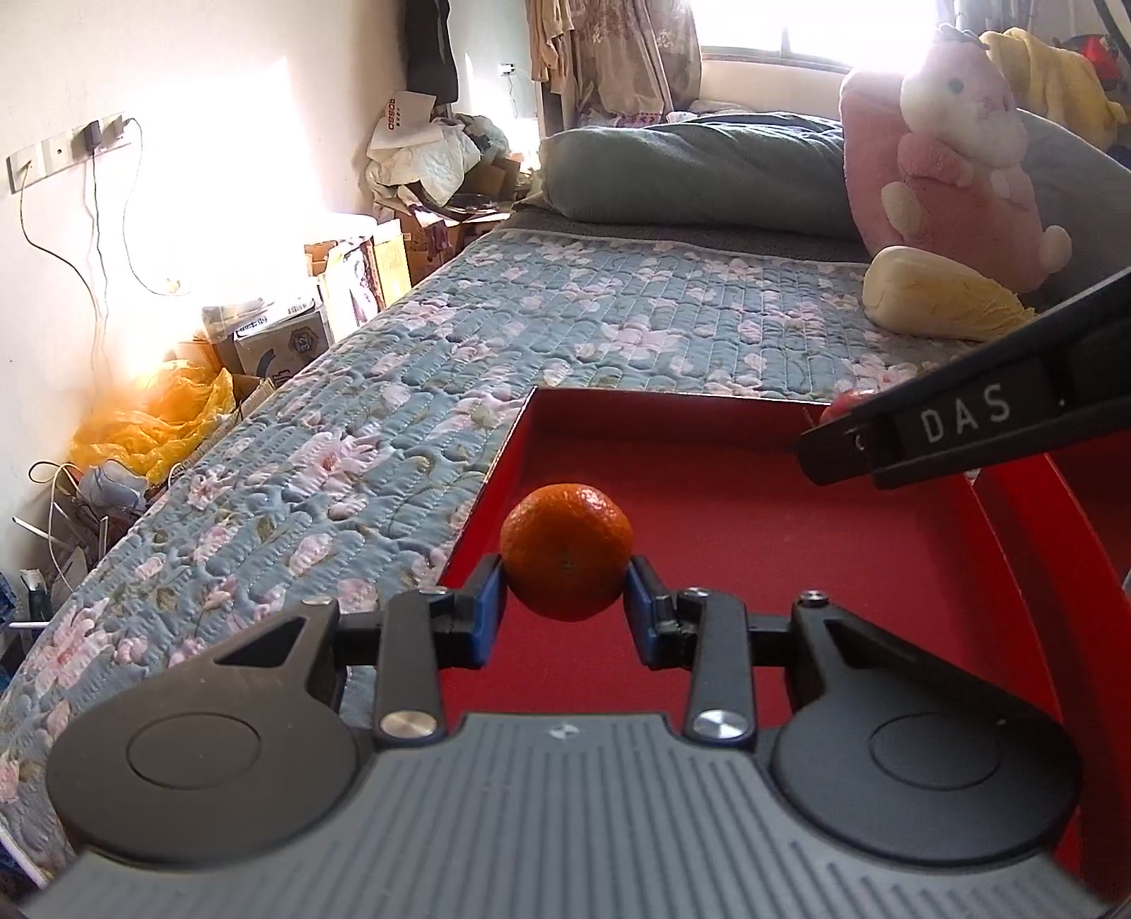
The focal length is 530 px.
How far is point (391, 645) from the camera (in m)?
0.082
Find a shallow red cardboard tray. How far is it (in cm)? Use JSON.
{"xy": [720, 505], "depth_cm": 26.2}
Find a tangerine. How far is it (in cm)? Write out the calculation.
Location: (567, 541)
Opposite edges: (550, 617), (577, 484)
Size in the image = √((577 − 550)² + (617 − 484)²) = 136 px
Actual size ≈ 3.7 cm
Depth = focal length × actual size ÷ size in the image = 530 × 3.7 ÷ 136 = 14.4 cm
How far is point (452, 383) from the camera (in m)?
0.381
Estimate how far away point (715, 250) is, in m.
0.609
